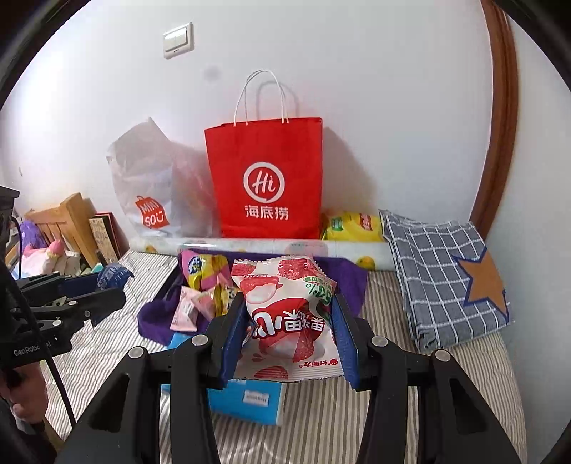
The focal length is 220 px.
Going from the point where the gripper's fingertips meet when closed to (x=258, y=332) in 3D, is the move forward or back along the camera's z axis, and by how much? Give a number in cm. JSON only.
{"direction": "back", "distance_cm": 3.2}

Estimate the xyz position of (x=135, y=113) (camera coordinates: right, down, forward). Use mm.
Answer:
(-438, -366, 426)

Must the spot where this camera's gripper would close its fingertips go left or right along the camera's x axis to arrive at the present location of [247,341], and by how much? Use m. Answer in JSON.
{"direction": "left", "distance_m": 0.022}

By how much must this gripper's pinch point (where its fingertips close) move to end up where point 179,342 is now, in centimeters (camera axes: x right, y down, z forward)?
(-14.2, 9.0, 10.5)

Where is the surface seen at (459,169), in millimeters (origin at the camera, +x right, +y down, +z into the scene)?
(429, -188, 413)

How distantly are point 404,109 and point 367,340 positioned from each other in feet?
1.610

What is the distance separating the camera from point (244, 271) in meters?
0.122

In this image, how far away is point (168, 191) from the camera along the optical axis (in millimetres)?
410

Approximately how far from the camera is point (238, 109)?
0.418m

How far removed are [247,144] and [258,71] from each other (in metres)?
0.184

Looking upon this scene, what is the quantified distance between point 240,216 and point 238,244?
6.7 cm

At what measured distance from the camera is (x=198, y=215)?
0.477 metres

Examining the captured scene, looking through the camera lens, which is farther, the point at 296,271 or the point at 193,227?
the point at 193,227

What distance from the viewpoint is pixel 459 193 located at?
451 millimetres

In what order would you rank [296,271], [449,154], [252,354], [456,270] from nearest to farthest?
[252,354] → [296,271] → [456,270] → [449,154]

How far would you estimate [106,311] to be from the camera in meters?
0.116

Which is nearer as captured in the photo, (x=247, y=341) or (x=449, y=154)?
(x=247, y=341)

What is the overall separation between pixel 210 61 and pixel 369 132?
39.9cm

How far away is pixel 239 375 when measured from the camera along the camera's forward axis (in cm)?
9.2

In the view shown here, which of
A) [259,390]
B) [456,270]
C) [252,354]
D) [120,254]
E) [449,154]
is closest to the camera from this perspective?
[252,354]

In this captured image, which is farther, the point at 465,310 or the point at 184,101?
the point at 184,101

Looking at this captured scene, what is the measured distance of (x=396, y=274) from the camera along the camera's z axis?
0.378 m

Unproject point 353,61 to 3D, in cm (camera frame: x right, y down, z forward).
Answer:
(12.9, -37.2, 32.3)

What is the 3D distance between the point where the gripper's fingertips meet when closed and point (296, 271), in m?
0.024

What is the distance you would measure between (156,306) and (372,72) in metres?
0.610

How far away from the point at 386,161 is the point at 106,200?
96.2 cm

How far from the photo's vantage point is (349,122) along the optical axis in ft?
1.353
